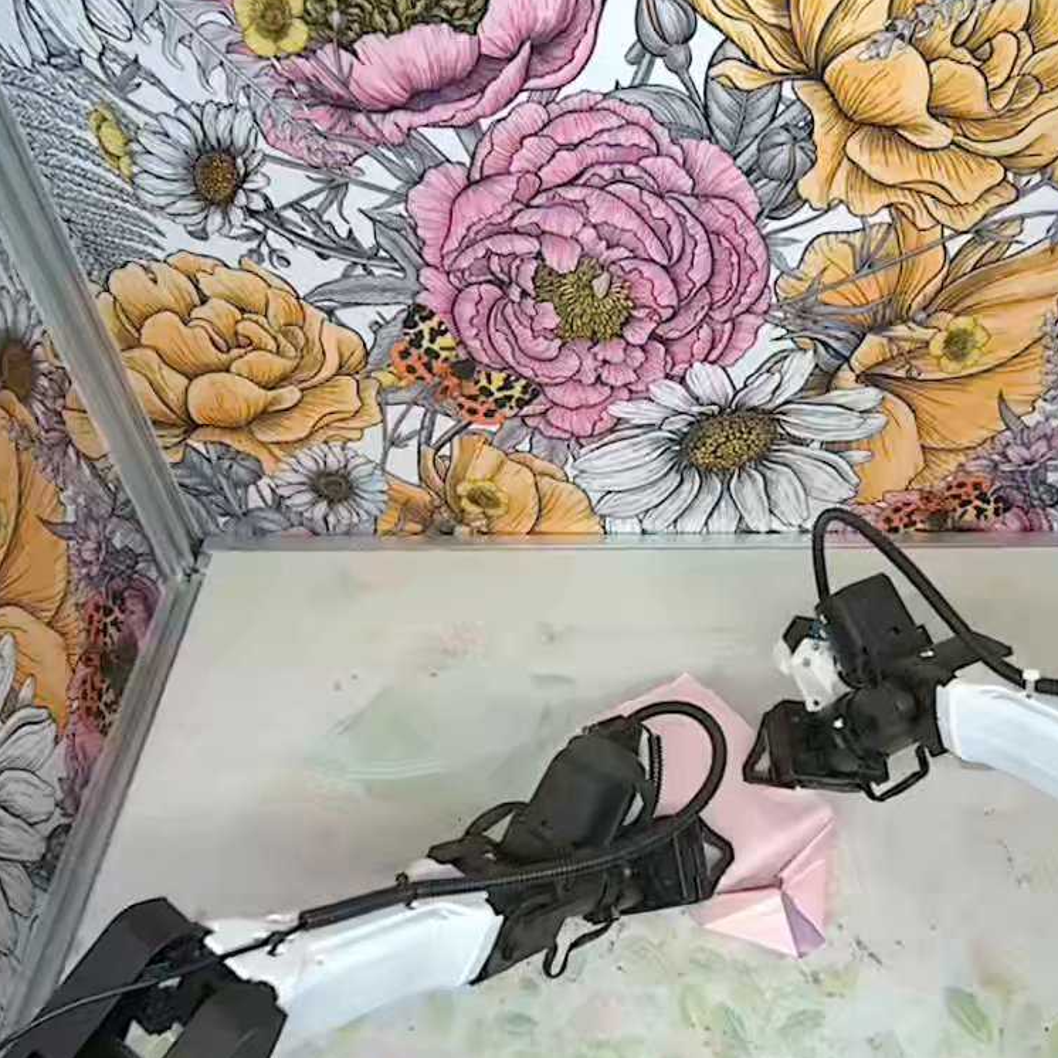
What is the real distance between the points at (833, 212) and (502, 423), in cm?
40.6
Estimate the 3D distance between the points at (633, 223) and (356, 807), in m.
0.609
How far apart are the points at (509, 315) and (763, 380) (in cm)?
26.8
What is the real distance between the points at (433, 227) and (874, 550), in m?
0.541
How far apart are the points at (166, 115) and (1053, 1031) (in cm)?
106.7
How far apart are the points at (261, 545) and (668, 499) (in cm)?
49.4
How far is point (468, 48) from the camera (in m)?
0.881
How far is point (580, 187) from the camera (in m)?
0.974
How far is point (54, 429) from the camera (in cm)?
103.4
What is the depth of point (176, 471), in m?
1.217
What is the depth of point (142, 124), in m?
0.921
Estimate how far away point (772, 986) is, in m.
0.908
